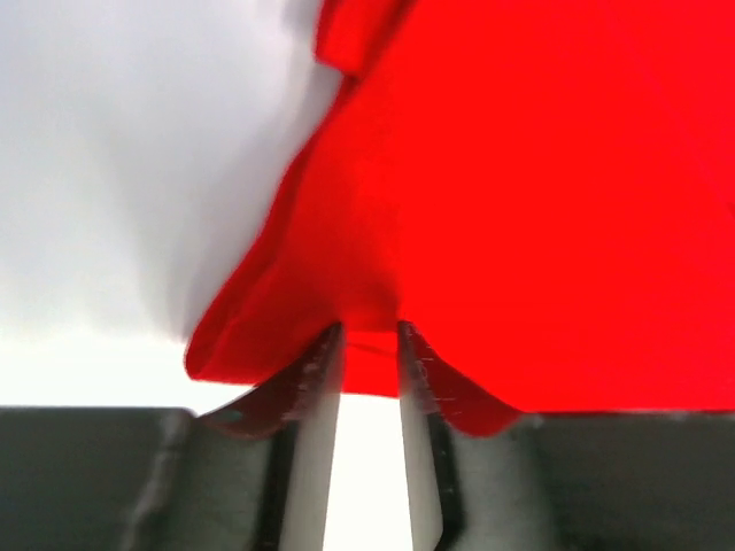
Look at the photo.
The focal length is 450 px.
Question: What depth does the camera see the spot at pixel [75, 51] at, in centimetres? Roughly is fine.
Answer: 9 centimetres

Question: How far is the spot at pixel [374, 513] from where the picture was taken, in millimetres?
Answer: 246 millimetres

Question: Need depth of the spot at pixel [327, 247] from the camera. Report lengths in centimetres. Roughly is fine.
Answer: 13 centimetres

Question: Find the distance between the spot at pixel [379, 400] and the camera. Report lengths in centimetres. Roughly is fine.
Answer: 19 centimetres

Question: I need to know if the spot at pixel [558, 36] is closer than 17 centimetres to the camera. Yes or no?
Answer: yes

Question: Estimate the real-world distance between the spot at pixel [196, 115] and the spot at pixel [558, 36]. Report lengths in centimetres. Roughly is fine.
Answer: 9 centimetres

